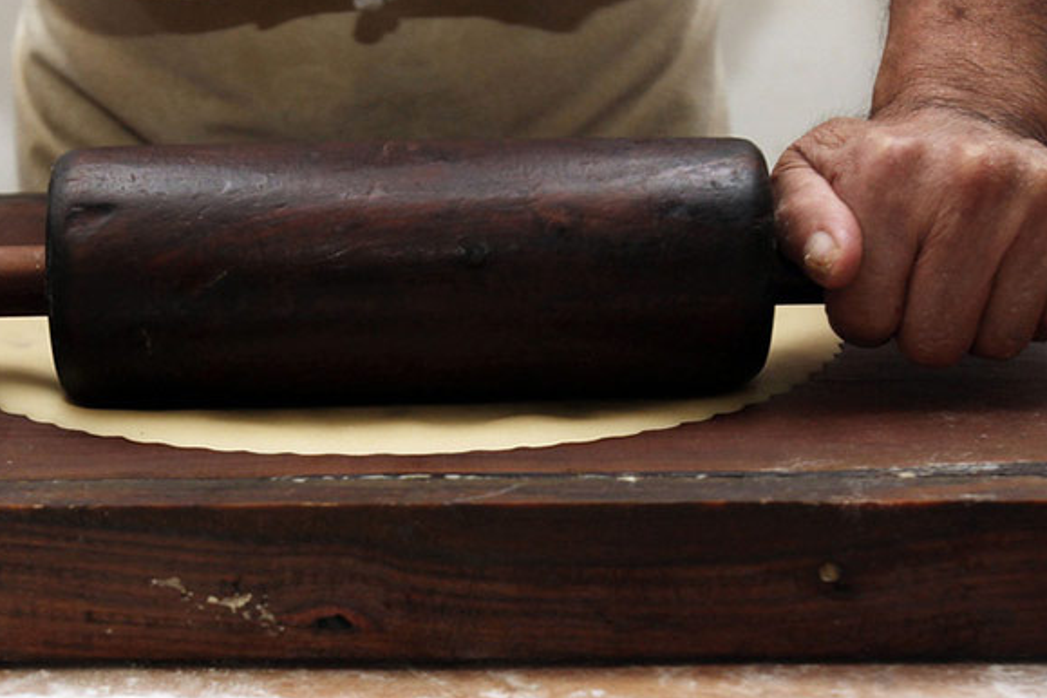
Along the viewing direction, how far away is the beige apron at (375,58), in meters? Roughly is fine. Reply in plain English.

Maybe 0.97 meters.

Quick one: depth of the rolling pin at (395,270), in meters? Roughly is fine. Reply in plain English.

Roughly 0.74 meters from the viewpoint.

